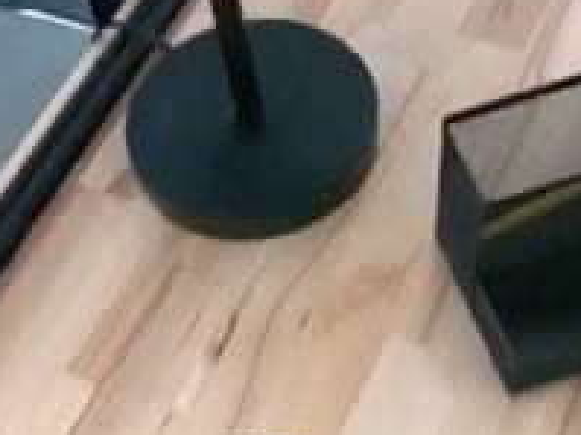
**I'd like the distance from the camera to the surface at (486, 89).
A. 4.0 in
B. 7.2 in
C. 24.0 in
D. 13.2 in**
C

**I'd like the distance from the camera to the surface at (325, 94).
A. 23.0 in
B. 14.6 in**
A

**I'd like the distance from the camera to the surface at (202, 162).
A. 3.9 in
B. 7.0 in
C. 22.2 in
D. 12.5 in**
C

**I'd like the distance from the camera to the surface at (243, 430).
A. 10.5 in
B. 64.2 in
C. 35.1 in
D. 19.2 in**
D

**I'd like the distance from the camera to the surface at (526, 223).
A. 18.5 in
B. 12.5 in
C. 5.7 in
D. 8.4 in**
A

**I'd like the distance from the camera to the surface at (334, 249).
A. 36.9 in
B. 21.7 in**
B

